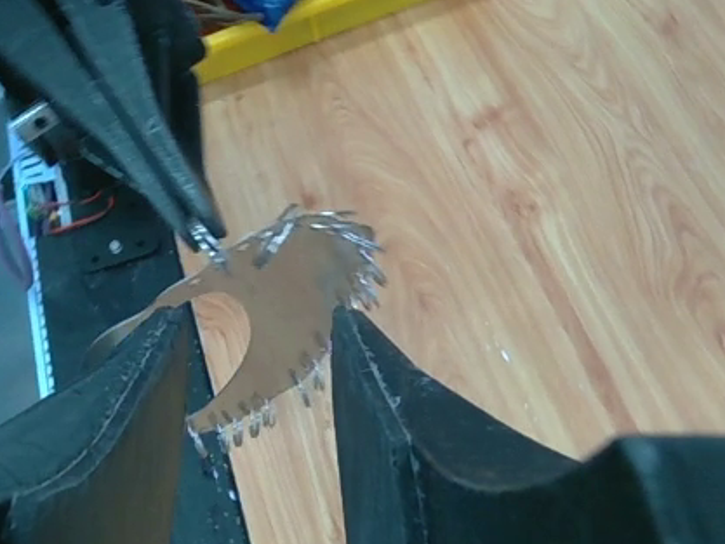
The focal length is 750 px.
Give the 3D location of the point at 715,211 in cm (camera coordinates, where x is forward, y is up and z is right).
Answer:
(60.0, 4.7, 26.3)

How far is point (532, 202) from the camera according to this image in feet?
2.001

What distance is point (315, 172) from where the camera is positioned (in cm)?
63.2

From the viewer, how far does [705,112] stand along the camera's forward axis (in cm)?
63.7

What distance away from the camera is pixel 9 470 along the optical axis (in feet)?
0.229

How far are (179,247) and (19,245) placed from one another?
0.474 ft

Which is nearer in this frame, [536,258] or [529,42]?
[536,258]

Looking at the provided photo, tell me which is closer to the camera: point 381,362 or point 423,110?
point 381,362

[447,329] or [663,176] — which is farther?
[663,176]

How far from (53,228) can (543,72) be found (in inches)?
17.57

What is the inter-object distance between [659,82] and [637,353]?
9.53 inches

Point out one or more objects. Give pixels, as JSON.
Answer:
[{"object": "keyring", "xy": [280, 294]}]

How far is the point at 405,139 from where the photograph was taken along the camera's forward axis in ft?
2.106

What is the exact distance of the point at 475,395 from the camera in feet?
1.795

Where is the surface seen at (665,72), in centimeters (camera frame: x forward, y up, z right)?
(65.6, 16.9, 25.1)

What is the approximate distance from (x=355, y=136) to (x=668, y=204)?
0.823 feet

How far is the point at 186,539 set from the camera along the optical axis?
1.672 ft

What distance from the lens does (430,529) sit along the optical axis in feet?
0.204
